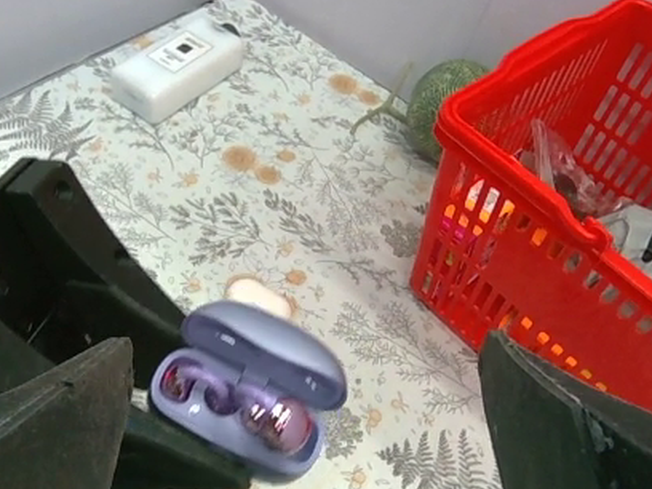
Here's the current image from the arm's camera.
(1) Determine the physical width of the charging case at (245, 344). Answer in inches. Roughly is fine.
Solution: 2 inches.
(2) What's the depth to the charging case at (245, 344), in inches? Roughly is fine.
Solution: 8 inches.
